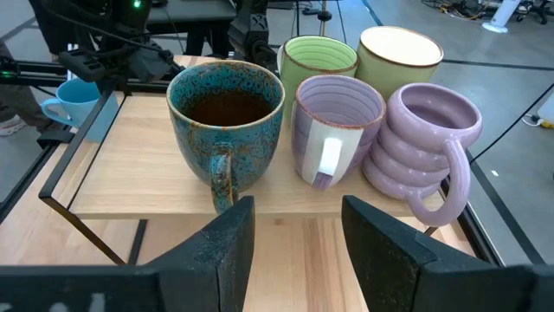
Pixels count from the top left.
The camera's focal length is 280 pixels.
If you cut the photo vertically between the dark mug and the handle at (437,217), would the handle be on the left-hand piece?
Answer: no
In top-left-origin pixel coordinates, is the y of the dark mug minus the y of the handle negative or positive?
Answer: negative
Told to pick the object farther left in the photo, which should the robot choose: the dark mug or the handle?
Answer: the dark mug
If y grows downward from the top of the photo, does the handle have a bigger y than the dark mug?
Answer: yes
